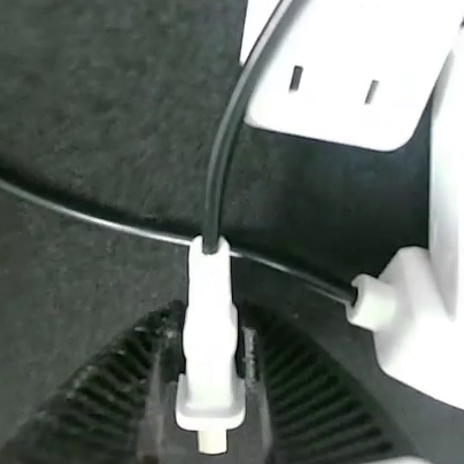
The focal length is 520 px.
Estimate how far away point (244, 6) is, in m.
0.09
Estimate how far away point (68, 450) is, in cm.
8.5
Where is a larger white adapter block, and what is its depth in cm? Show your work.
Pixel: (350, 75)
Opposite edges: (295, 23), (434, 83)
Size in pixels = √((434 − 295)² + (83 − 23)²) = 151 px
Actual size ≈ 2.5 cm
Distance = focal length × actual size / size in pixels = 520 × 2.5 / 151 = 8.6 cm
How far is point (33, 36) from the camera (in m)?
0.10
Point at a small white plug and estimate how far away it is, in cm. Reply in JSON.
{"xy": [210, 393], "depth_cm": 11.5}
